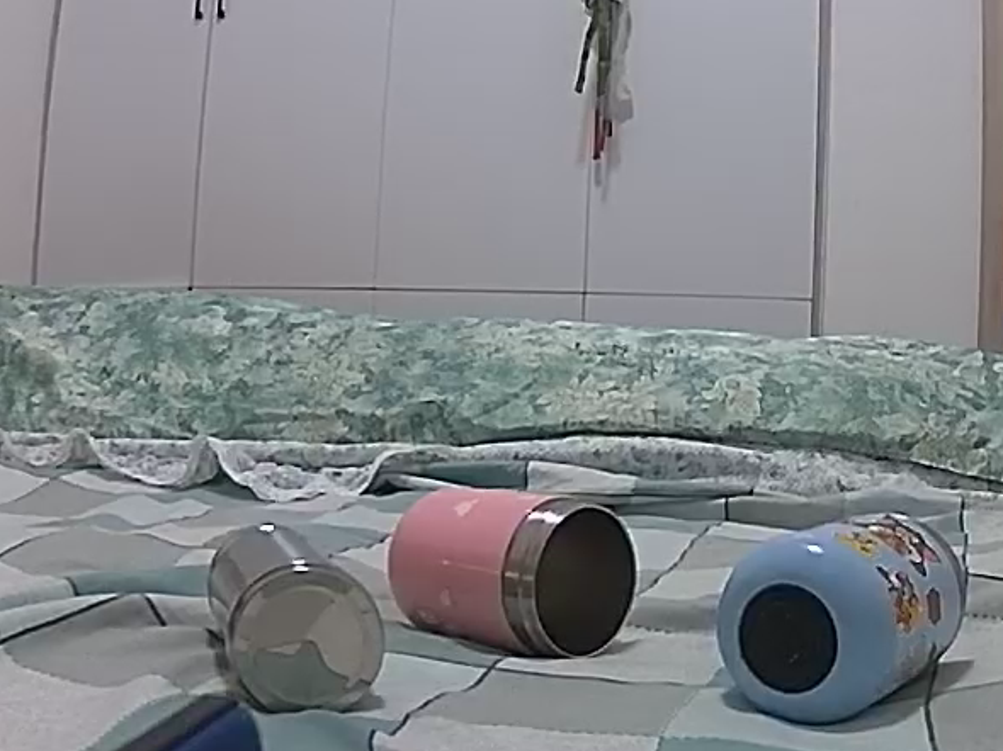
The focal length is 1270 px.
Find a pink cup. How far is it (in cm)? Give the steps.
Pixel: (509, 568)
Edges: (390, 551), (633, 590)
Size in the image = √((633 - 390)² + (590 - 551)²) = 246 px
True size ≈ 12.4 cm
Depth = focal length · true size / size in the image = 1270 · 12.4 / 246 = 64.0 cm
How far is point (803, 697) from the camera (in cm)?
49.9
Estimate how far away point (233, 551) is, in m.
0.570
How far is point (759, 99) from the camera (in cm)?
226.9
